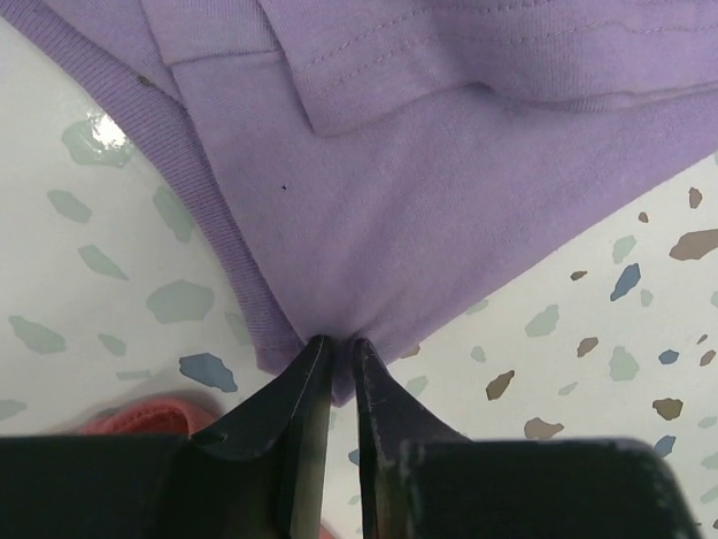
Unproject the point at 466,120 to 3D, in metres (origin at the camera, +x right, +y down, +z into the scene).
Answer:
(0.031, -0.043, 0.129)

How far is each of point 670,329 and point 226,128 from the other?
0.184 metres

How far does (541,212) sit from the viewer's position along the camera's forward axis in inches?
5.50

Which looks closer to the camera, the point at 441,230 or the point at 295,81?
the point at 295,81

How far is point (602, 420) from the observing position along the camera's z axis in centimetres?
19.5

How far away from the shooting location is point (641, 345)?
0.181 meters

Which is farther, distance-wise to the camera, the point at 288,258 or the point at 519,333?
the point at 519,333

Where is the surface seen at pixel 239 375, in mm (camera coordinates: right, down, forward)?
(-41, 37, 155)

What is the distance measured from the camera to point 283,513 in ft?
0.208

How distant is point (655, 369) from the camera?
0.188 m

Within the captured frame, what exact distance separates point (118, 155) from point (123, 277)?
0.036 meters

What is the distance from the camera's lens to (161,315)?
5.57 inches

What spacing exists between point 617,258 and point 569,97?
70 millimetres

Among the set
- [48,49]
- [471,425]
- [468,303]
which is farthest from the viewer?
[471,425]

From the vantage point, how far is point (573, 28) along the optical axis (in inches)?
4.28

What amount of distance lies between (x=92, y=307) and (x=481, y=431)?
0.153 meters

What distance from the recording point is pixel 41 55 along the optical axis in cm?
10.9

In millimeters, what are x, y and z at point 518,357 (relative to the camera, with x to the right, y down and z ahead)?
(62, 34, 173)

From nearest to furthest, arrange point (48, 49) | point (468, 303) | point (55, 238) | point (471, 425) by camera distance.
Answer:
1. point (48, 49)
2. point (55, 238)
3. point (468, 303)
4. point (471, 425)

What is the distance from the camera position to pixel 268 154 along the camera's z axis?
12.3 centimetres

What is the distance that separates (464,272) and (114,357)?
116 millimetres

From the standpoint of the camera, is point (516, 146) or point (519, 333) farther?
point (519, 333)
